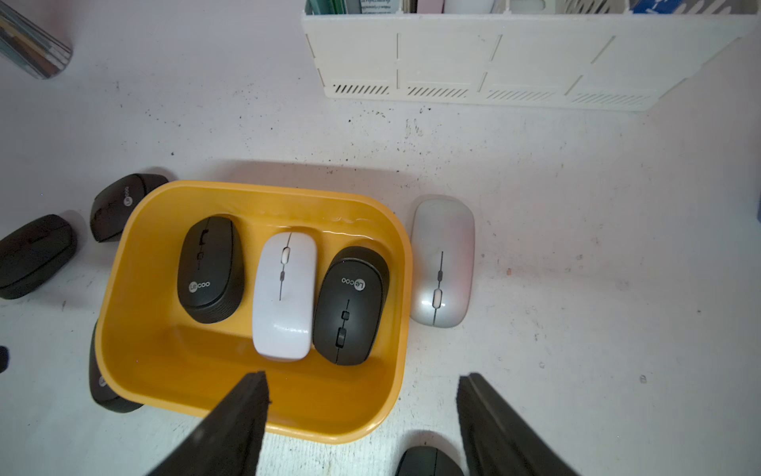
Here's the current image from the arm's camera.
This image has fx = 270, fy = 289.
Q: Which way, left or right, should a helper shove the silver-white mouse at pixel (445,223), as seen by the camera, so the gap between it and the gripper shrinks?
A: left
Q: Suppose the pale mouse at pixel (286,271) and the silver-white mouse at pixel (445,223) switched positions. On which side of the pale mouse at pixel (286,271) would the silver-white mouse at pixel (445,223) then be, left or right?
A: left
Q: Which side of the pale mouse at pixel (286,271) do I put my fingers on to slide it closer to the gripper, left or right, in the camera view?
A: left
